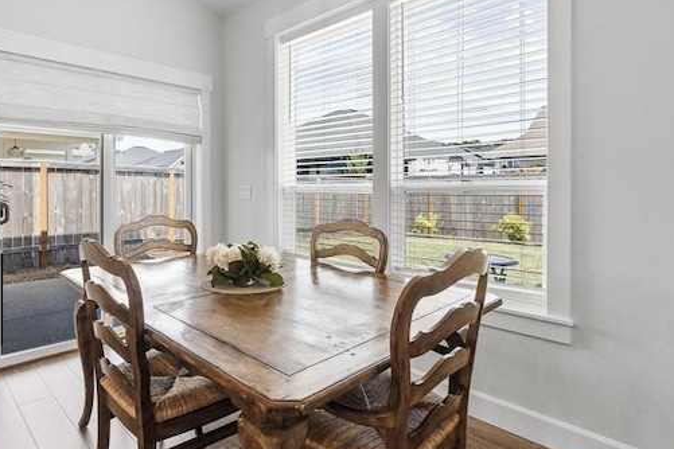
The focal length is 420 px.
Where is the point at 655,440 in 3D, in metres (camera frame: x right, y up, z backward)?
(1.24, -0.84, -1.80)

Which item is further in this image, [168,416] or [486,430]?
[486,430]

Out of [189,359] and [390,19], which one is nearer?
[189,359]

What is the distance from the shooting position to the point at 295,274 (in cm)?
205

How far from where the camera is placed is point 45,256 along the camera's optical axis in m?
2.91

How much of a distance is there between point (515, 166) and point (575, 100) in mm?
378

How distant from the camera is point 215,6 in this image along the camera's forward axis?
350 centimetres

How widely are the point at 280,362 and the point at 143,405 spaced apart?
0.57 metres

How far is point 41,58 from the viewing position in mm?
2615

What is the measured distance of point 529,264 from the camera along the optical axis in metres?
2.16

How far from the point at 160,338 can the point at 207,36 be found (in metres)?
3.12

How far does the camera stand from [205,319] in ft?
4.44

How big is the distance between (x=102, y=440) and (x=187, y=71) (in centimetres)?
281

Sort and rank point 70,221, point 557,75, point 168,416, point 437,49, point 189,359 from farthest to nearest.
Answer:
point 70,221, point 437,49, point 557,75, point 168,416, point 189,359

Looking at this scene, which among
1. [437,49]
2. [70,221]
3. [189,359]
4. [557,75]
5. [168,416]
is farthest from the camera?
[70,221]

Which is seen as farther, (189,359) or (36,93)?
(36,93)

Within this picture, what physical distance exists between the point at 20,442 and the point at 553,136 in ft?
9.27

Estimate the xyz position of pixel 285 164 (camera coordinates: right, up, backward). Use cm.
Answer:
(-41, 47, -329)

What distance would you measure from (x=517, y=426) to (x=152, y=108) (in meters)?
3.17

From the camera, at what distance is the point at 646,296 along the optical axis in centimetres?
180

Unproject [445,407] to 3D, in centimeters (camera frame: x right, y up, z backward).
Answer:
(32, -55, -132)

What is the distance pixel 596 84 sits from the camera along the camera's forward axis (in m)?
1.86

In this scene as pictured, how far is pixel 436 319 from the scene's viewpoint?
141 centimetres
